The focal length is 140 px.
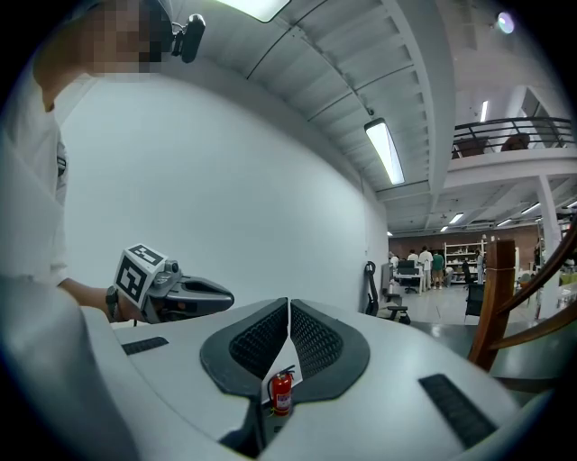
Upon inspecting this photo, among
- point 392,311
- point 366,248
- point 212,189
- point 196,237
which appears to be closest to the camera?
point 196,237

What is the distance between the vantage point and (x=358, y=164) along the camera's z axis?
189.1 cm

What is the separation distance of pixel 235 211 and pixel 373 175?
2462 mm

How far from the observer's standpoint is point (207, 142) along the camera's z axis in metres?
0.581

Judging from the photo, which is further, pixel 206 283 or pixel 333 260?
pixel 333 260

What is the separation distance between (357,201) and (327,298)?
4.558 feet

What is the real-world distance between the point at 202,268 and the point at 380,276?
3073mm

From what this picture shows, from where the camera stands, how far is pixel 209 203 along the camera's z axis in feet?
1.929

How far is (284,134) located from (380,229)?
270.3 centimetres

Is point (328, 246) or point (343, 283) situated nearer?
point (328, 246)

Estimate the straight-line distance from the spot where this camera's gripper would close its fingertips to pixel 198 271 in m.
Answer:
0.594

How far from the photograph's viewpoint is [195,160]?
542 millimetres

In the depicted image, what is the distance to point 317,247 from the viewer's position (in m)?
1.099

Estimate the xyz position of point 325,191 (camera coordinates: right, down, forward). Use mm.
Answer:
(347, -389, 1256)

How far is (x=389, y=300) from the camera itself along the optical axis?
5.648 feet

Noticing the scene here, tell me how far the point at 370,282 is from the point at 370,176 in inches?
71.84

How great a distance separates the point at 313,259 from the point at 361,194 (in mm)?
1598

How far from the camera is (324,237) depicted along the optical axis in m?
1.170

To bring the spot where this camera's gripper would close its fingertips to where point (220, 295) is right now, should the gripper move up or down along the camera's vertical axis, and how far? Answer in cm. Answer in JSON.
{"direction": "down", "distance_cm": 5.8}

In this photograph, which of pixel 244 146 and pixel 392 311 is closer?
pixel 244 146

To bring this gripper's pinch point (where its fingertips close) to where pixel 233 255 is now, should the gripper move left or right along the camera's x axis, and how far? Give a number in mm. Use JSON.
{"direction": "left", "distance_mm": 276}

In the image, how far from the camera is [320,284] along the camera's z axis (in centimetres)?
108.6

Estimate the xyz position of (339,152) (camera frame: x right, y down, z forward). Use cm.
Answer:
(66.1, -105.8, 160.9)

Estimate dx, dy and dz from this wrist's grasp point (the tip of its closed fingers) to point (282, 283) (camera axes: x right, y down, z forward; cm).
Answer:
(-3.9, 27.5, 72.7)

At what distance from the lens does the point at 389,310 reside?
4.198 ft

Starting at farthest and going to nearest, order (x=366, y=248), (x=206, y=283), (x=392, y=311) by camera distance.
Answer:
(x=366, y=248)
(x=392, y=311)
(x=206, y=283)

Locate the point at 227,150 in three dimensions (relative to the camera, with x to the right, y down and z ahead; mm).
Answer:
(-346, -452, 654)
